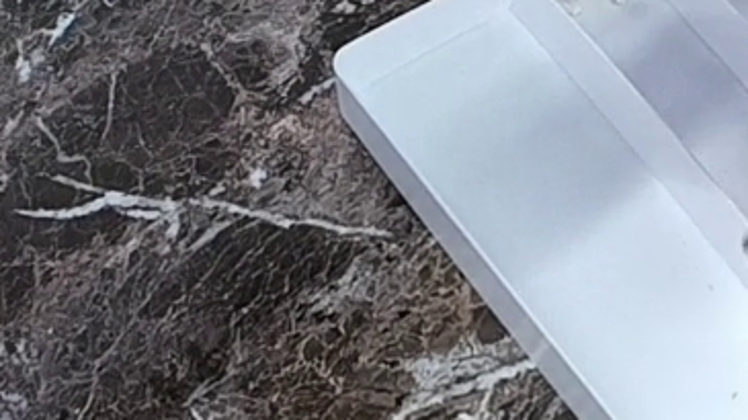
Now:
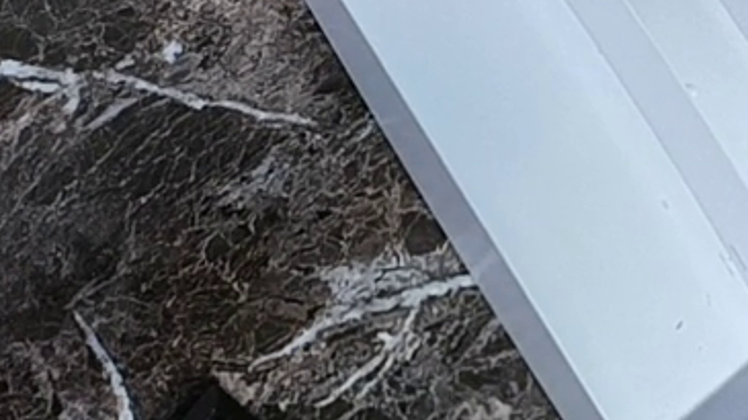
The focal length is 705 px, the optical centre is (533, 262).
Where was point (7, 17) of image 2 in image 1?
[106, 152]
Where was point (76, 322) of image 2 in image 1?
[193, 418]
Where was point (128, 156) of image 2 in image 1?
[228, 272]
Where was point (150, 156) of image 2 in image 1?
[248, 272]
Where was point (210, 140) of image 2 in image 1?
[299, 255]
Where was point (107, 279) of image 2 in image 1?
[218, 380]
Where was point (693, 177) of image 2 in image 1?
[731, 251]
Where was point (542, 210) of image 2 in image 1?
[595, 295]
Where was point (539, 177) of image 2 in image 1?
[592, 265]
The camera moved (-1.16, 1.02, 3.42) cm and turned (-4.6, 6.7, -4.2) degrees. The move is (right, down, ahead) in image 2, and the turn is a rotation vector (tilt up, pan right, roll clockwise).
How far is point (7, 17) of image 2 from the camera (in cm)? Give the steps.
Same point in image 1: (106, 152)
Lens distortion: too large to triangulate
Depth by eye ≈ 20.6 cm
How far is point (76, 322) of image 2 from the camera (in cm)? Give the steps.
Same point in image 1: (193, 418)
Lens distortion: too large to triangulate
Depth by eye ≈ 19.8 cm
